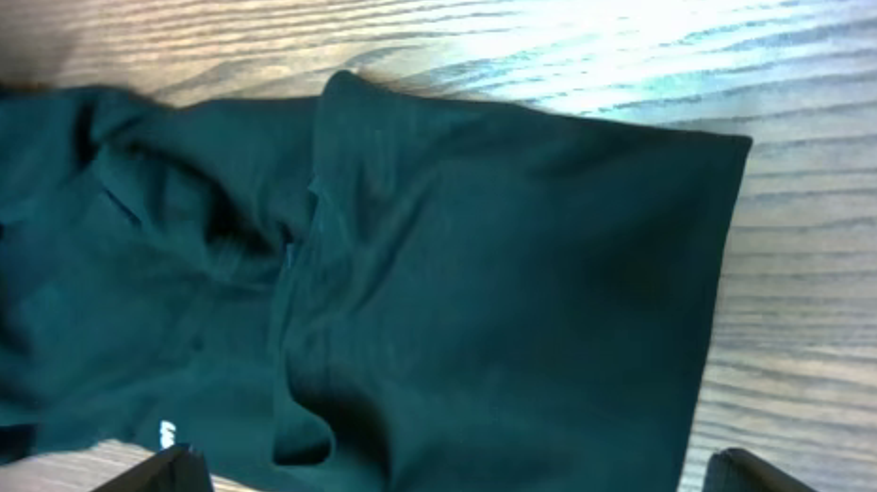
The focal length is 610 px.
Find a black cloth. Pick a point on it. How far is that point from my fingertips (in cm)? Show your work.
Where the fingertips would meet: pixel (453, 480), depth ≈ 9.5 cm
Black cloth: pixel (425, 278), depth ≈ 24.9 cm
Forward = object depth - fingertip depth = 24.9 - 9.5 = 15.4 cm
Right of the fingertips ≈ -1.2 cm
Down from the fingertips ≈ -2.6 cm
Distance = √(forward² + right² + down²) = √(15.4² + (-1.2)² + (-2.6)²) = 15.7 cm
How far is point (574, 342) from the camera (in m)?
0.245
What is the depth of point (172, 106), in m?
0.294
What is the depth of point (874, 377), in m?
0.226
